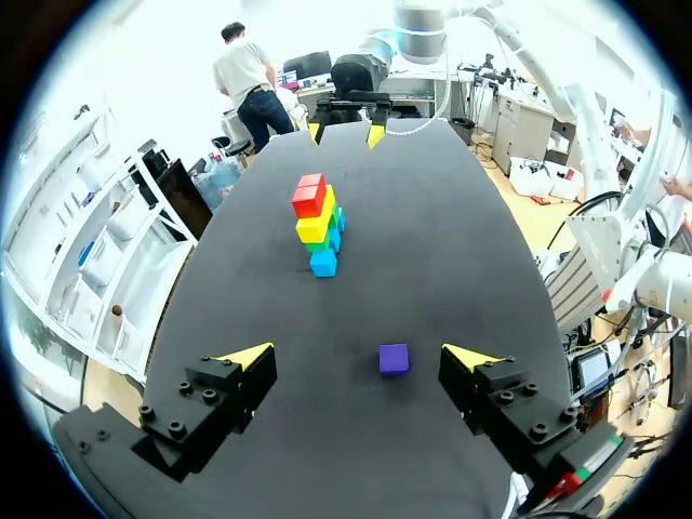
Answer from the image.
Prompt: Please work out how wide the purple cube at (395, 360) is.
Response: 3.1 centimetres, roughly.

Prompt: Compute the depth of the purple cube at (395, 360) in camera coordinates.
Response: Approximately 22.5 centimetres.

